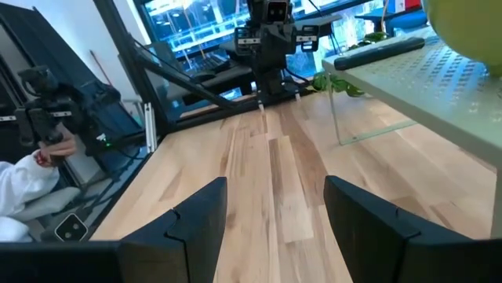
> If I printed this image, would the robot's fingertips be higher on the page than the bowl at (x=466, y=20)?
Nope.
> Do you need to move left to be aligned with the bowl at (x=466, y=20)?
Nope.
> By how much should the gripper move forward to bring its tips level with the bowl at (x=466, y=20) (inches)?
2.9 inches.
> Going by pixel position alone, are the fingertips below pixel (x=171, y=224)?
Nope.
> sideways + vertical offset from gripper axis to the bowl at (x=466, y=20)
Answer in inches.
Right 4.6 inches, up 2.8 inches.
